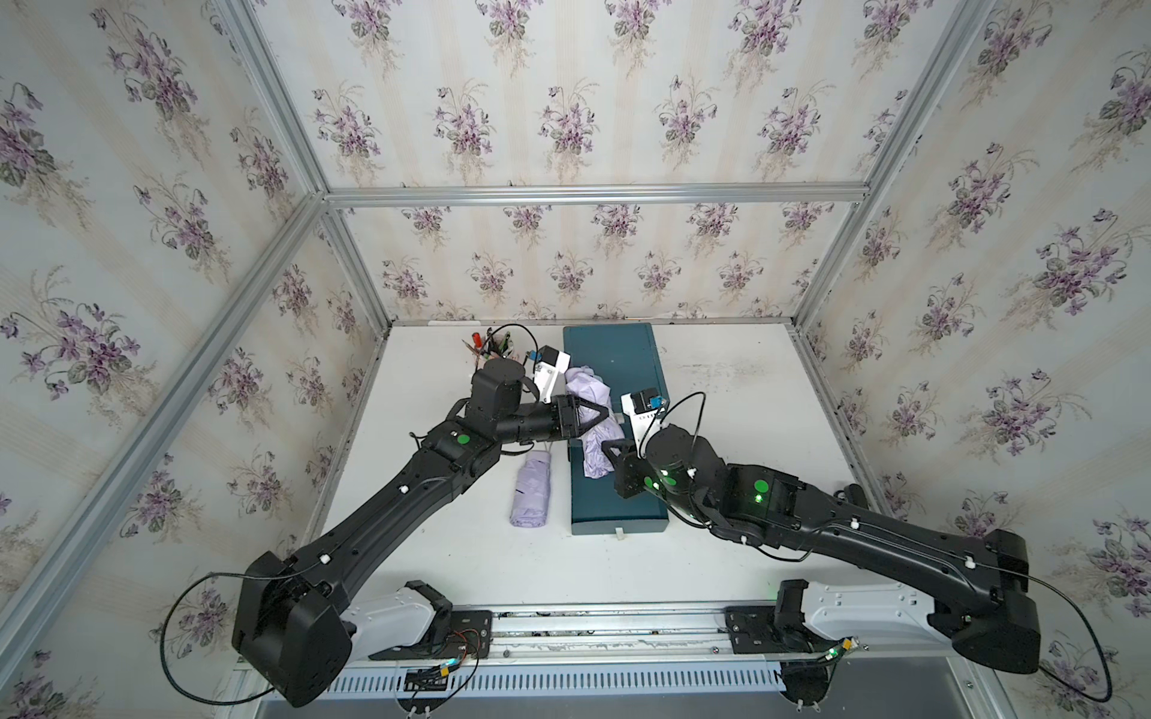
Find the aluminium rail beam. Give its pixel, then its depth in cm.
(653, 634), 76.1 cm
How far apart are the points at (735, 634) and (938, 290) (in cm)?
74.4
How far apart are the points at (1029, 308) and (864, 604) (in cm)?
53.6
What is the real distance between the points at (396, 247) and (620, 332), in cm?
60.4
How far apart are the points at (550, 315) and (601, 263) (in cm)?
22.5
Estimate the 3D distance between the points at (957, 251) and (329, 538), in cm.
108.4
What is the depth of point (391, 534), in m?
0.465
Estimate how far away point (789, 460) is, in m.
0.968
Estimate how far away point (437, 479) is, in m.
0.506
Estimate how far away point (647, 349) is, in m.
0.877
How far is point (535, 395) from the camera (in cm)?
59.3
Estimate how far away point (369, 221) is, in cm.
102.5
